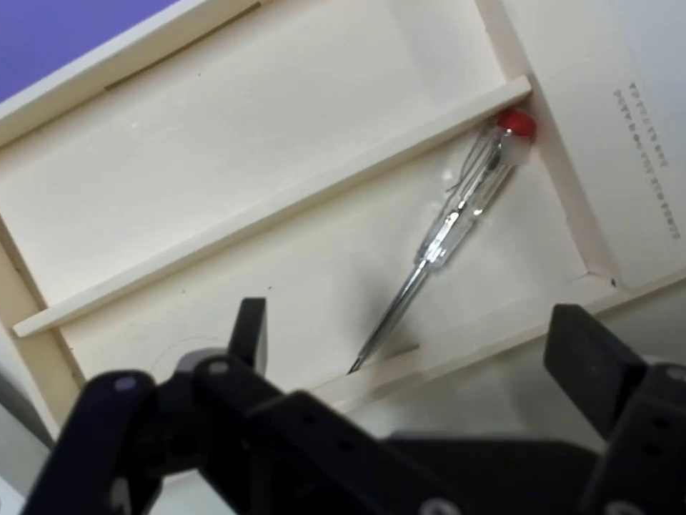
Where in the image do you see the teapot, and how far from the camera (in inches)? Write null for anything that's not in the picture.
null

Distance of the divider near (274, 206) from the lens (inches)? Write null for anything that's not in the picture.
Roughly 9.1 inches from the viewpoint.

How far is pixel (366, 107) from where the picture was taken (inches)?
Roughly 9.1 inches.

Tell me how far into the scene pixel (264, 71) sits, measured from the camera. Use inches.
It's about 9.1 inches away.

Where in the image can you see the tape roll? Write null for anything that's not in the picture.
null

